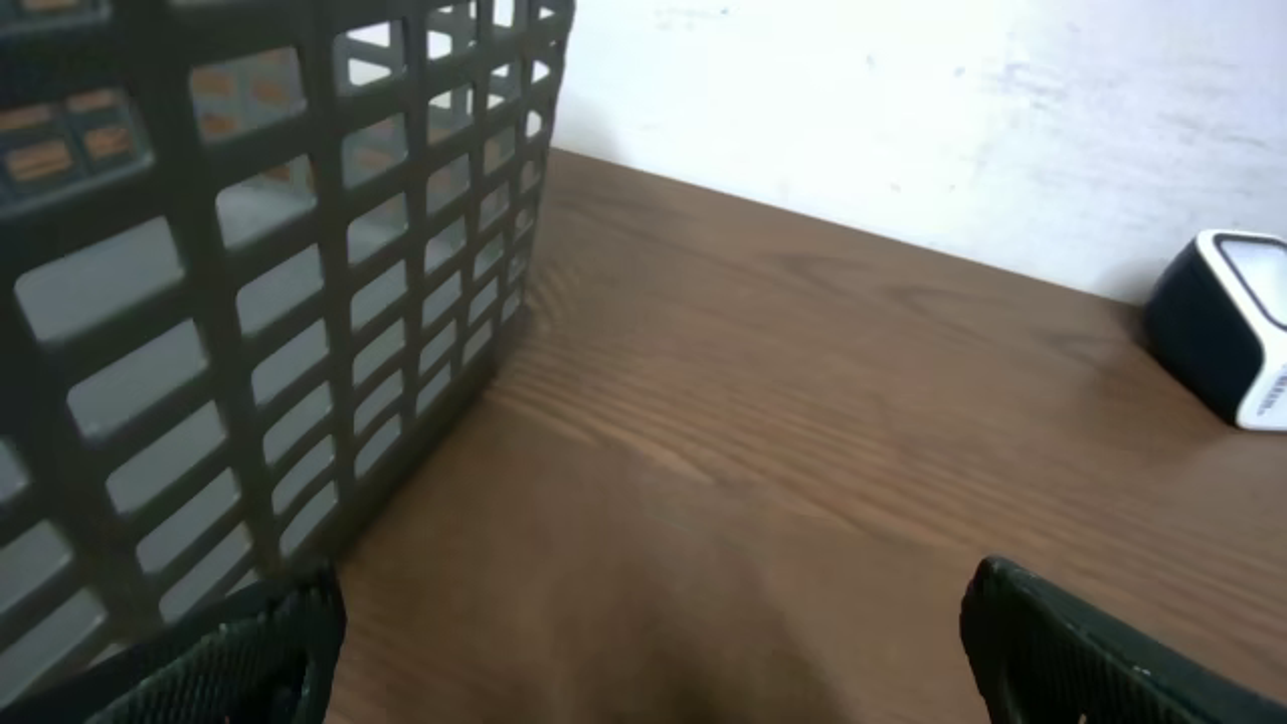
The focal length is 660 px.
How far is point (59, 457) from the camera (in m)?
0.114
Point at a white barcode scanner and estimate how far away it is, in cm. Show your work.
Pixel: (1217, 302)
Edge pixels: (1215, 232), (1215, 411)
Size in the image = 411 - 232 = 179 px
Actual size ~ 12.2 cm
Depth = focal length * actual size / size in the image = 660 * 12.2 / 179 = 45.0 cm
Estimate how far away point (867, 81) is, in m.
0.519
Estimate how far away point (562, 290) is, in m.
0.431
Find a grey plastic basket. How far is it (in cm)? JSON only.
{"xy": [274, 151], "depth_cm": 13.5}
